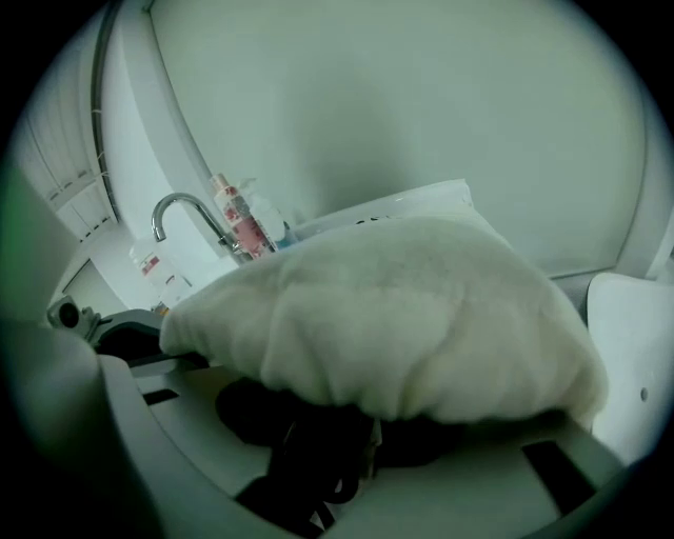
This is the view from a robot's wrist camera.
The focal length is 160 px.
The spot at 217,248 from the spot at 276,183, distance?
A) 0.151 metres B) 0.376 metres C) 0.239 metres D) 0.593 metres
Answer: B)
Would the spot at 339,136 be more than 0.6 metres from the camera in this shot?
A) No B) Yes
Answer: A)
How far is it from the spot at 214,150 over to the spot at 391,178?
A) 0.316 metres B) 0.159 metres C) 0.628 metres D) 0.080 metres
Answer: C)
